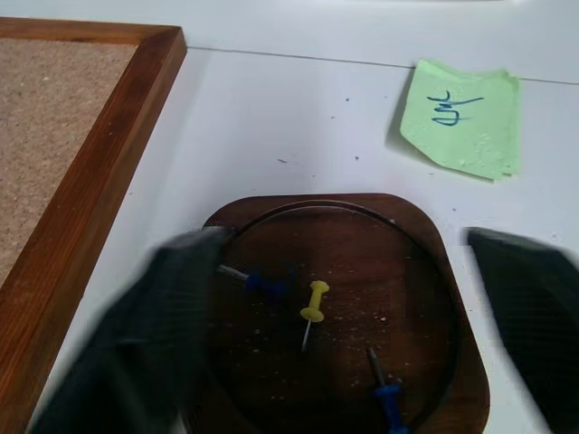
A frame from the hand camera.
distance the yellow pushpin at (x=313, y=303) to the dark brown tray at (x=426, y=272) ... 0.052 m
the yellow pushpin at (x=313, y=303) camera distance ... 0.145 m
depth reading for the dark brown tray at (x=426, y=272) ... 0.155 m
